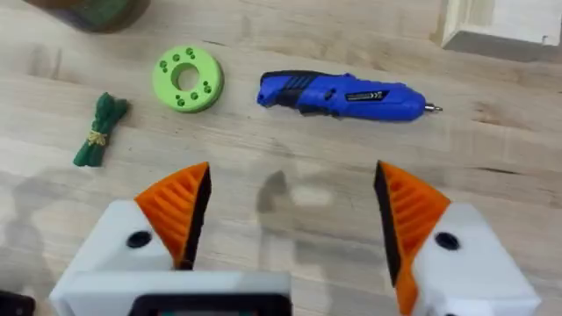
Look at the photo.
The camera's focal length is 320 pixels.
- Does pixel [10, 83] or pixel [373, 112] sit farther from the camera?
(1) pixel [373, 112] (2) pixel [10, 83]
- 2
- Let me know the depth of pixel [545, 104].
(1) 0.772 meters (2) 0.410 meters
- 2
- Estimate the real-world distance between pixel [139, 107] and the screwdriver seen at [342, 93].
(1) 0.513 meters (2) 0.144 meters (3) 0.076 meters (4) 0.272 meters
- 4
